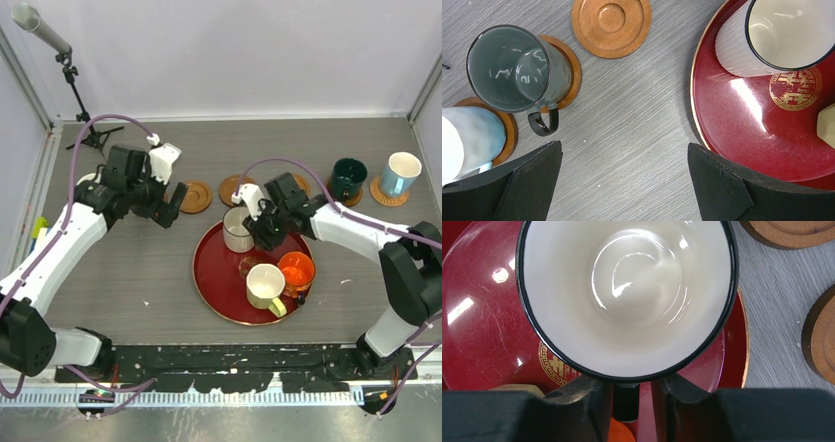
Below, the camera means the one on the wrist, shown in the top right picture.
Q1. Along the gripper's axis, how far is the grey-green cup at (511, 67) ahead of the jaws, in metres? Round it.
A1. 0.16m

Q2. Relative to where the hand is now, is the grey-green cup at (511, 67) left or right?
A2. Left

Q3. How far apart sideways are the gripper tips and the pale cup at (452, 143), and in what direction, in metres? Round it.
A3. 0.19m left

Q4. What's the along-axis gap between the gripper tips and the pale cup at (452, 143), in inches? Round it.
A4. 2in

